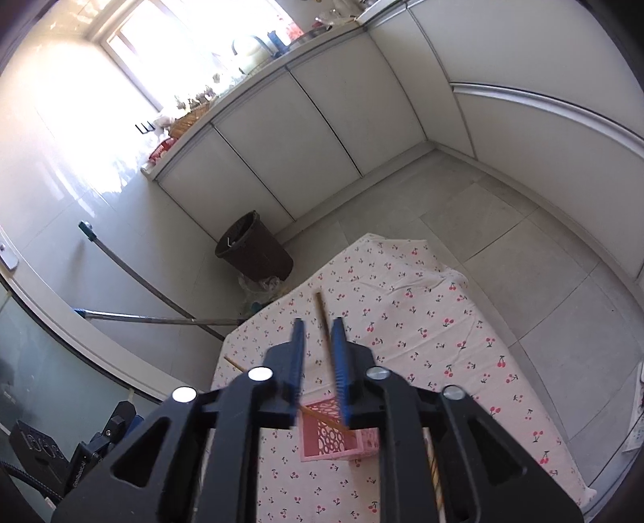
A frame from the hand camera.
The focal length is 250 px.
**Before I do anything, I need to know how wide the dark bin is. Use centimeters.**
21.6 cm

**Need the farther of the pink perforated holder and the dark bin from the camera.**
the dark bin

